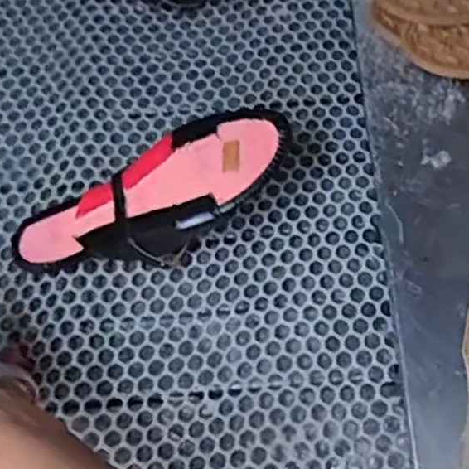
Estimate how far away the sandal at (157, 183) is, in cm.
50.0
